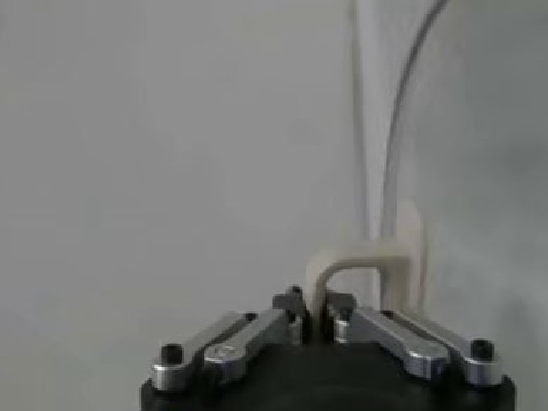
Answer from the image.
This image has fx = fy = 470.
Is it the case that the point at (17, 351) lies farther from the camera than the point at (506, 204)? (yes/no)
yes
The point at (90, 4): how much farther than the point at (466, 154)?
193 millimeters
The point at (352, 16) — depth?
454 millimeters
